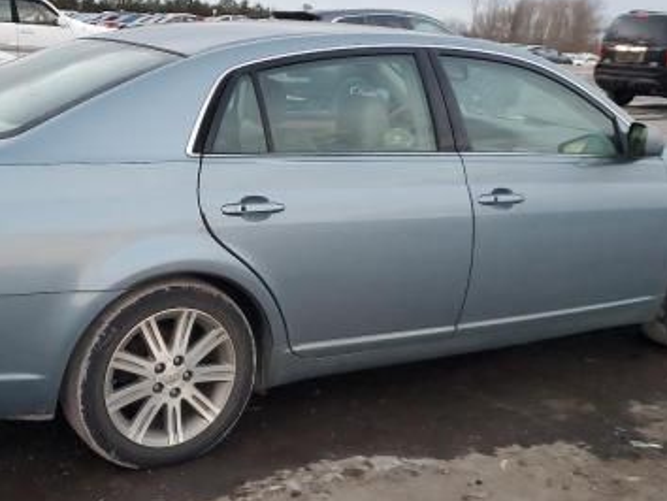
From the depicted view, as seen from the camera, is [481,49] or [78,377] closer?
[78,377]

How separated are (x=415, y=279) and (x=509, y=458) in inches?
29.9

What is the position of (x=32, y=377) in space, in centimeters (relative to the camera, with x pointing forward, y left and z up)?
(317, 97, -41)

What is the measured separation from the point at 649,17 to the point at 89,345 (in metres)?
17.0

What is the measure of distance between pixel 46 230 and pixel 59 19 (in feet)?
47.3

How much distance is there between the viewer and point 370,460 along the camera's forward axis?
3692 millimetres

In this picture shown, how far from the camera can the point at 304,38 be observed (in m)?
3.87

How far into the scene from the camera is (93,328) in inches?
128

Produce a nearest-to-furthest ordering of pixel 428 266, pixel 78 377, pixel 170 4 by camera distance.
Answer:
pixel 78 377 → pixel 428 266 → pixel 170 4

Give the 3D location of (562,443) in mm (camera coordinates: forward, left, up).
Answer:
(3989, -892, -757)

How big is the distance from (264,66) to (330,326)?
3.25 ft

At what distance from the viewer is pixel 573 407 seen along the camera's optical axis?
4360 mm

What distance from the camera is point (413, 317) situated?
3.96 m

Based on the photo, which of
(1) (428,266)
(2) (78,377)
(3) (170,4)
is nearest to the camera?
(2) (78,377)

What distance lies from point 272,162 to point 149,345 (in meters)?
0.78

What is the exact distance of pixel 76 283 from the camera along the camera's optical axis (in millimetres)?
3148

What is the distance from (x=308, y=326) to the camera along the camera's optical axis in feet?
12.2

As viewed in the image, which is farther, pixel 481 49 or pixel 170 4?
pixel 170 4

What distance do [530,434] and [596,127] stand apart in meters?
1.43

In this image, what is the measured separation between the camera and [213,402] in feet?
11.8

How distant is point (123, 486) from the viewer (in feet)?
11.0

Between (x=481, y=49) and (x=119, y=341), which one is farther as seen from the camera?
(x=481, y=49)

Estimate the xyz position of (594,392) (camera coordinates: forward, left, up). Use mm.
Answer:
(4552, -1156, -635)
